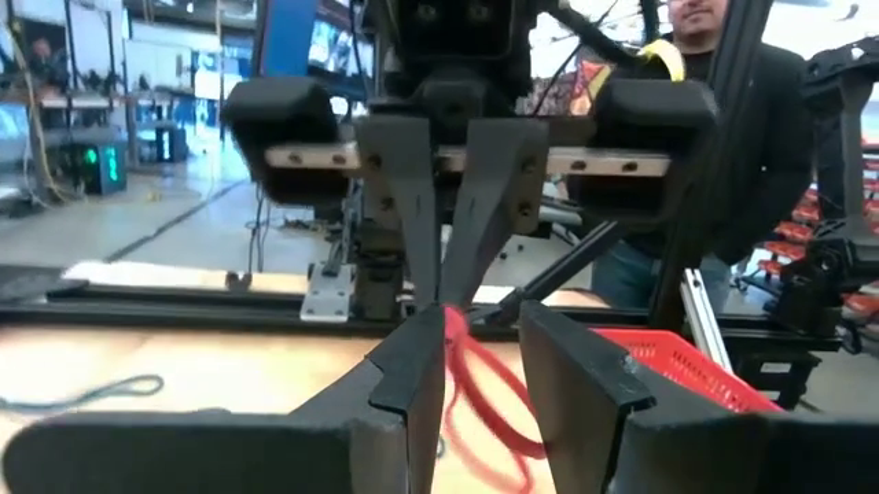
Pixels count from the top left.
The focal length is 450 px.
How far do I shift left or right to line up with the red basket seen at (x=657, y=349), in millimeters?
212 millimeters right or so.
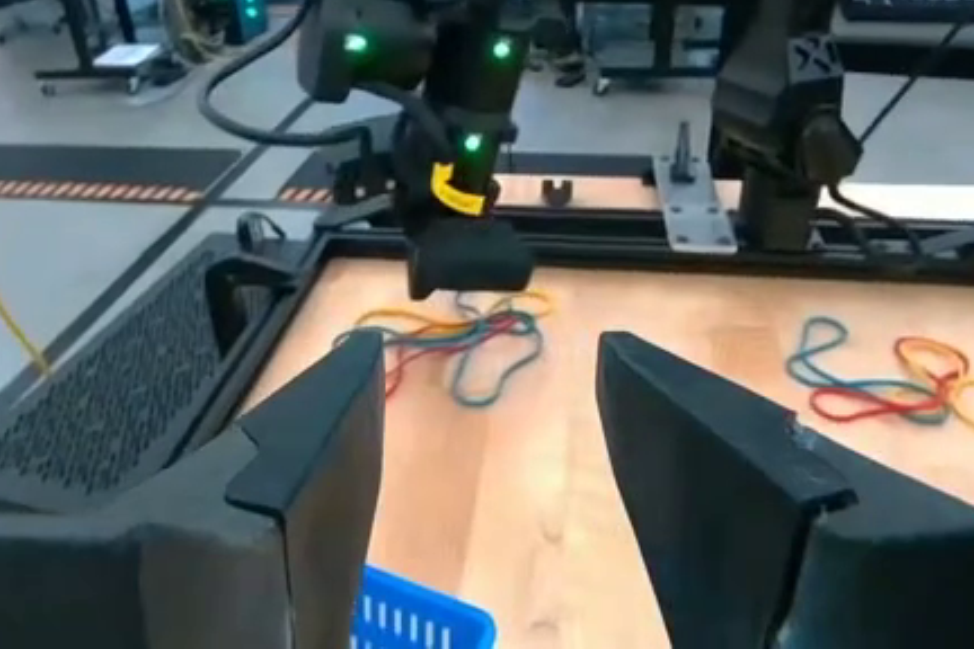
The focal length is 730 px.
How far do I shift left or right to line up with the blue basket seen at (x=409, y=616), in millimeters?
18 millimeters left or so.
